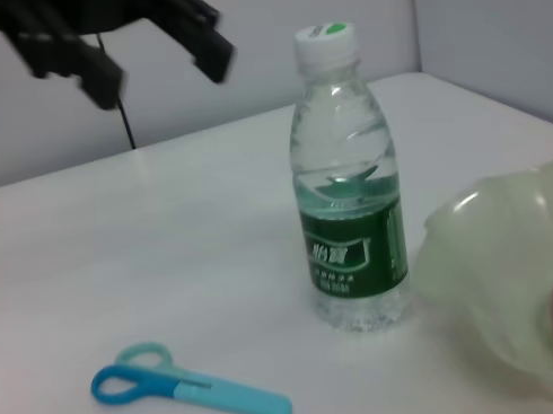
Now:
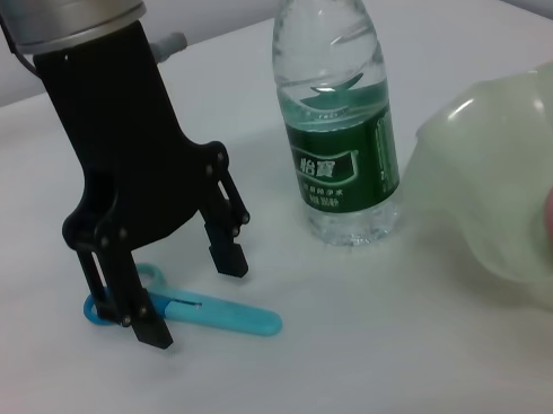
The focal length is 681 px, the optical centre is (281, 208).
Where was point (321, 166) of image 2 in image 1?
[333, 252]
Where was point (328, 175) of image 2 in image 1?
[341, 261]
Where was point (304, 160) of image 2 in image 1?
[316, 246]
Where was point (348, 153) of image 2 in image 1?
[360, 241]
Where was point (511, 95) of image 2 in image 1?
[515, 190]
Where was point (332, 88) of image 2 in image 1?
[347, 178]
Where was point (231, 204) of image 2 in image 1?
moved
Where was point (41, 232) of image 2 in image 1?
[50, 309]
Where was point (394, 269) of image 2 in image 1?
[403, 356]
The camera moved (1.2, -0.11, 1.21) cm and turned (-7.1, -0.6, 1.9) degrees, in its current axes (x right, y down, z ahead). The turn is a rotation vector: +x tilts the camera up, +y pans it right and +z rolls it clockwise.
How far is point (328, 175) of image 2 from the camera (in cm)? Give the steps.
Same point in image 1: (341, 261)
Lens distortion: small
Corrected for the turn = (341, 261) rotated by (7.1, 0.6, -1.9) degrees = (348, 174)
Parallax in x = 348 - 328 = 20 px
Pixels from centre = 348 - 281 = 67 px
Depth = (focal length * move right - pixels from centre * move ahead) / parallax = (681 * 1.2 - 67 * 1.21) / 20 = (817.2 - 81.07) / 20 = 736.13 / 20 = 36.8 cm
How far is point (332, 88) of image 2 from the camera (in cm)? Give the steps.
Same point in image 1: (347, 178)
Lens distortion: small
Corrected for the turn = (347, 178) rotated by (7.1, 0.6, -1.9) degrees = (353, 90)
Parallax in x = 353 - 332 = 21 px
Pixels from centre = 353 - 281 = 72 px
Depth = (focal length * move right - pixels from centre * move ahead) / parallax = (681 * 1.2 - 72 * 1.21) / 21 = (817.2 - 87.12) / 21 = 730.08 / 21 = 34.8 cm
